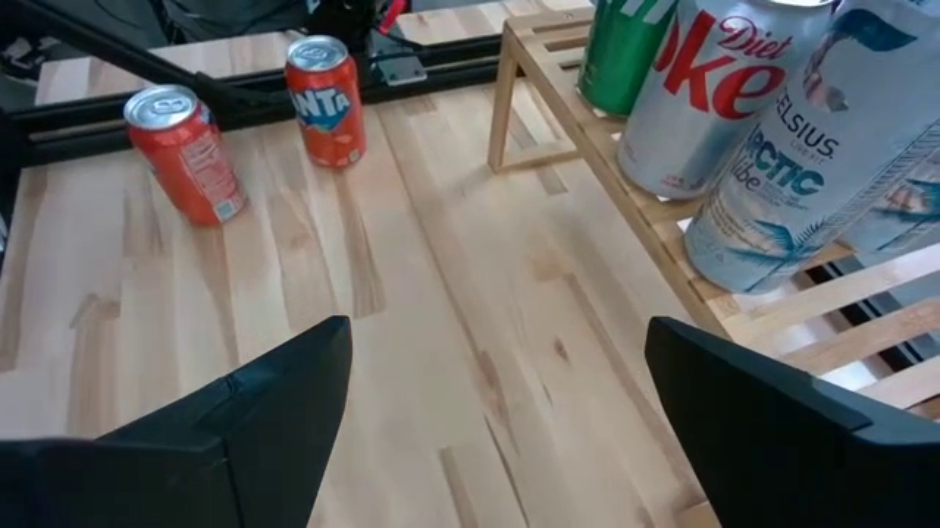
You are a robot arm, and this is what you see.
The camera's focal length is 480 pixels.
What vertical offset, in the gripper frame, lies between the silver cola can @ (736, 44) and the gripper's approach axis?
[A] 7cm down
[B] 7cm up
B
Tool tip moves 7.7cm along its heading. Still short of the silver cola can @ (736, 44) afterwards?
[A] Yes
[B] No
A
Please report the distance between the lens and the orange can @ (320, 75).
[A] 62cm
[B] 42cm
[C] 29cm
B
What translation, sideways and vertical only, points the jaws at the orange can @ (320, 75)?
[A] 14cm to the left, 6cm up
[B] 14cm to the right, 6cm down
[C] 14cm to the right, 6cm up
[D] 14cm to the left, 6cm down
A
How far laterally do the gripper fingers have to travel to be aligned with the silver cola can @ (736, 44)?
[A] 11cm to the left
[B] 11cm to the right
B
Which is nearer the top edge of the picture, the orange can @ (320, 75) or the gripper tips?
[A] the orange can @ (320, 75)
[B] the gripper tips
A
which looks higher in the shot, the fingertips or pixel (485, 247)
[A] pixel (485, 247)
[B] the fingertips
A
